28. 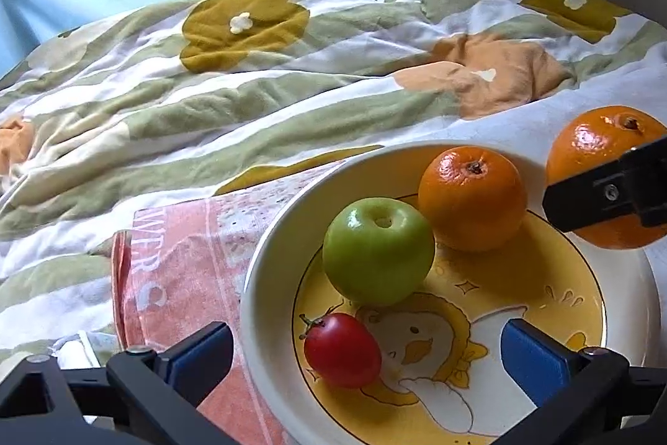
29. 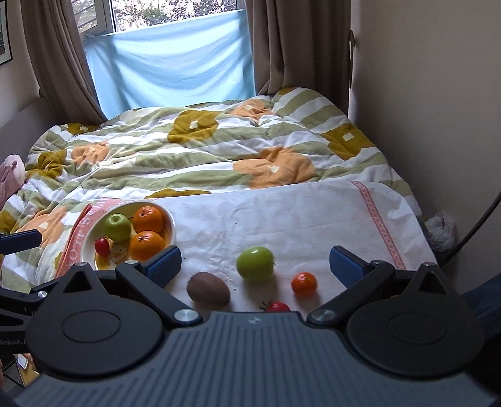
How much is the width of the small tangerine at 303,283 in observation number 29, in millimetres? 37
